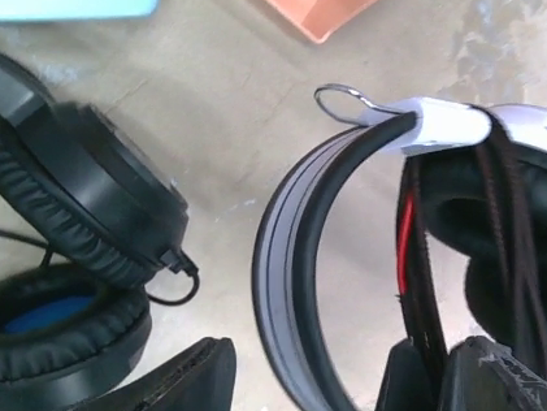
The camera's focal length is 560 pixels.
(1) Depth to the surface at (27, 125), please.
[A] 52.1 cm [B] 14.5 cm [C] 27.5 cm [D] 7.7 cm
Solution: C
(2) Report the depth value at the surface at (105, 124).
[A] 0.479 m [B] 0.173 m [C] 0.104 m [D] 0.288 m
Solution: D
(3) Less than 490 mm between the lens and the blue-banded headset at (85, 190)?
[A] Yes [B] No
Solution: A
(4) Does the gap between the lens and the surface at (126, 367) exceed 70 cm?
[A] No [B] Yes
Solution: A
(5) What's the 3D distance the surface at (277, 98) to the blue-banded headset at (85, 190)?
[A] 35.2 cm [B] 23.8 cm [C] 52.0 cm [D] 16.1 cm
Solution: D
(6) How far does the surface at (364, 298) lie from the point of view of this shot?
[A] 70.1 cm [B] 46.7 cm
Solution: B
